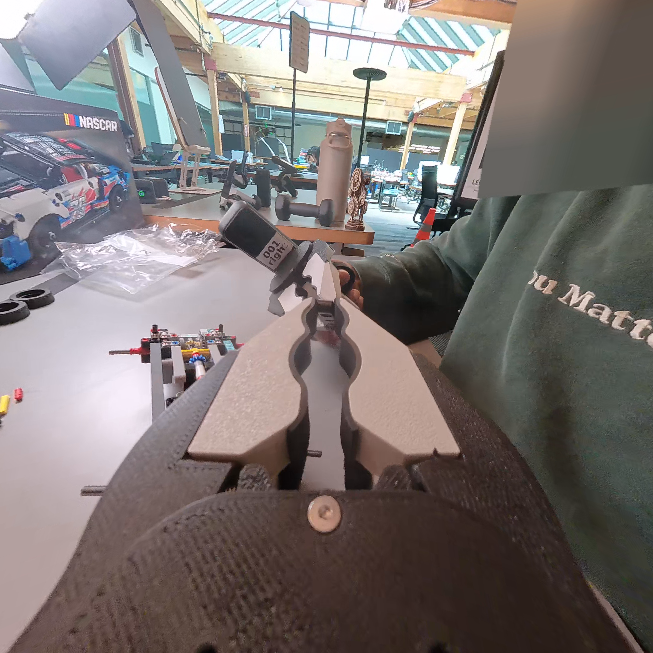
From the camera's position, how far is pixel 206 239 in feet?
1.950

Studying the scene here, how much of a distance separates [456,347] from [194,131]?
129.5 cm

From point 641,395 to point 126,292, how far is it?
59.9cm

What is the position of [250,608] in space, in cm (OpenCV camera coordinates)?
(-1.1, 4.1, 4.0)

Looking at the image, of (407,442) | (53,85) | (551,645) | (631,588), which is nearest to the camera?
(551,645)

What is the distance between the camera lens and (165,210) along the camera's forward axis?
0.731 meters

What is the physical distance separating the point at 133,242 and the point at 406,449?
648 mm

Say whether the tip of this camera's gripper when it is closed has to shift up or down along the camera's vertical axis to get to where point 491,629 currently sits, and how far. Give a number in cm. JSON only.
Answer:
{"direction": "down", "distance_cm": 5.7}

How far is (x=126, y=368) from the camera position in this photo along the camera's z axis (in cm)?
29.6

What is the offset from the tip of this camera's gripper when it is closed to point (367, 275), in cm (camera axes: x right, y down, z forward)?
(5.6, -5.4, 21.6)

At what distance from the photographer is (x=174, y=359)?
0.783 feet

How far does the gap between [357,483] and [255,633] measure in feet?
0.626

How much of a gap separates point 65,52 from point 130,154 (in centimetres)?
366.6

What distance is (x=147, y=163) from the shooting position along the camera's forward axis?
3120 millimetres

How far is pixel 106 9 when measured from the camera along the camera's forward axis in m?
0.405

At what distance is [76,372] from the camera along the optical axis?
28.5 cm

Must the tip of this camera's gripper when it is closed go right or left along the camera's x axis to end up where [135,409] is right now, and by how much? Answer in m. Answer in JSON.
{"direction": "left", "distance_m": 0.175}

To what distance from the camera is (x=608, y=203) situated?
20.7 centimetres

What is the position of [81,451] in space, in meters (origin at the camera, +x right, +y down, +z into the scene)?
(-0.191, 0.097, 0.213)

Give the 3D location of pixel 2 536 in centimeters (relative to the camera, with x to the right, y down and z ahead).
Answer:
(-19.3, 12.5, 16.3)

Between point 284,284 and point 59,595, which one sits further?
point 284,284

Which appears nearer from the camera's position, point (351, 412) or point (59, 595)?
point (59, 595)

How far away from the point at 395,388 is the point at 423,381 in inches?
0.40

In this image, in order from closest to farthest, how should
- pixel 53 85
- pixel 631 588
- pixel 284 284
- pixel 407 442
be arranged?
1. pixel 407 442
2. pixel 631 588
3. pixel 284 284
4. pixel 53 85

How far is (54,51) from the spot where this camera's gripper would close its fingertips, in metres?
0.709

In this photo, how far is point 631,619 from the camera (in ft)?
0.501

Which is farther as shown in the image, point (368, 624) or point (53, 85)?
point (53, 85)
